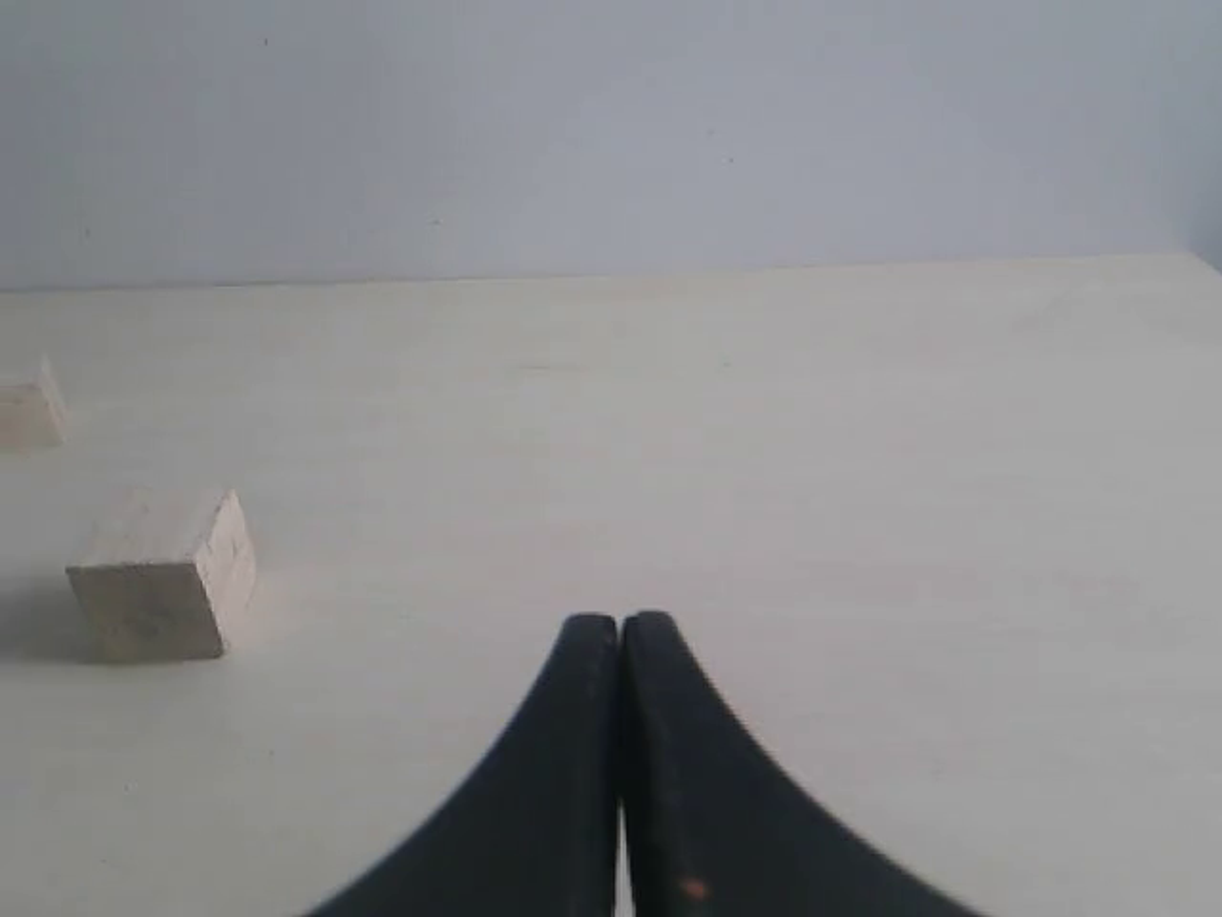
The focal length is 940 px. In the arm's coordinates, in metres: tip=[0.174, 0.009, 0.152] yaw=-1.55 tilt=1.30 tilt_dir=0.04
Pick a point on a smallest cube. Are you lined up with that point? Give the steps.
Smallest cube: pixel (163, 574)
Spot straight below the gripper: below the picture
Gap right in the picture ≈ -0.172 m
Gap up in the picture ≈ 0.178 m
Picture right, in the arm's axes = (cos(yaw), sin(yaw)) = (cos(-1.55), sin(-1.55)) = (0.021, -1.000)
Picture up, in the arm's axes = (-sin(yaw), cos(yaw)) = (1.000, 0.021)
Move = gap right × picture right + gap up × picture up = -0.172 × (0.021, -1.000) + 0.178 × (1.000, 0.021) = (0.174, 0.176) m
Target = tip + move = (0.174, 0.009) + (0.174, 0.176) = (0.348, 0.185) m
Distance to move = √(0.174² + 0.176²) = 0.247 m
Lined up (within 0.02 m)? 0.247 ≥ 0.02, so no
